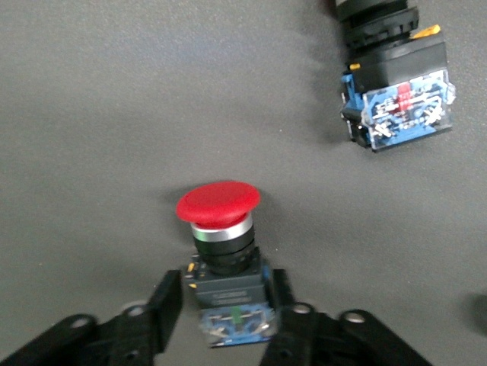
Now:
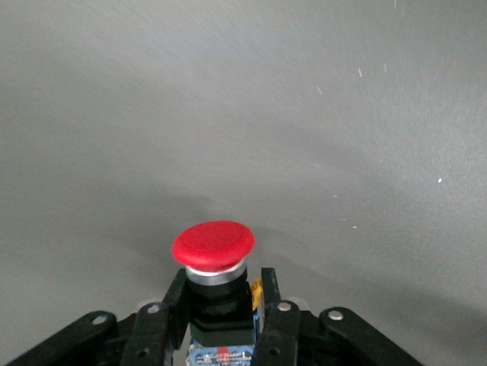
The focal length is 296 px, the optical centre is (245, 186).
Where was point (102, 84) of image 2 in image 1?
out of view
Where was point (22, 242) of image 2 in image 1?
[16, 57]
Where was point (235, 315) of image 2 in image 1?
moved
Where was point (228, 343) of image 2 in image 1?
moved
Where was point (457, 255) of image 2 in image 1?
out of view
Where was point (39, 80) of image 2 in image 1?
out of view
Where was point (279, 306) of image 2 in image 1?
on the gripper
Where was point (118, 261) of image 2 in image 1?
[167, 65]
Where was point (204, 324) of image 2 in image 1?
moved
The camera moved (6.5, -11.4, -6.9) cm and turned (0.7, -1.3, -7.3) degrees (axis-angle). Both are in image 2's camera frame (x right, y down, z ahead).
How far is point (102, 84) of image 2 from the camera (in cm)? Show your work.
In image 1: out of view, so can't triangulate
Estimated depth ≈ 18.1 cm
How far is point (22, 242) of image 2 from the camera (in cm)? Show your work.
In image 1: (16, 57)
Lens distortion: small
Corrected for the turn = (16, 57) rotated by (-0.7, 1.3, 7.3) degrees = (45, 36)
Shift in y = 36 - 242 = -206 px
Pixels from centre = 36 - 186 = -150 px
Depth = (focal length · move down - pixels from centre · move ahead) / shift = (296 · (-11.4) - (-150) · (-6.9)) / (-206) = (-3374.4 - 1035) / (-206) = -4409.4 / (-206) = 21.4 cm
